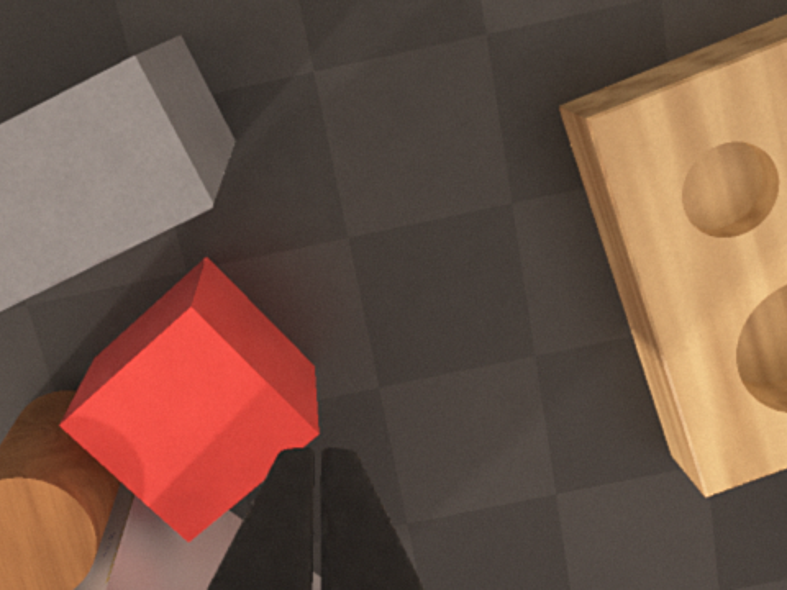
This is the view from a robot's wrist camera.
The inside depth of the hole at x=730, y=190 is 0.6 cm.
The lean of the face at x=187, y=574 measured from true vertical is 0 degrees.
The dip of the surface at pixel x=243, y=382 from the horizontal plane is 0 degrees.
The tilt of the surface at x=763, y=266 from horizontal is 0 degrees.
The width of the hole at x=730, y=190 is 1.6 cm.
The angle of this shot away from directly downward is 19 degrees.
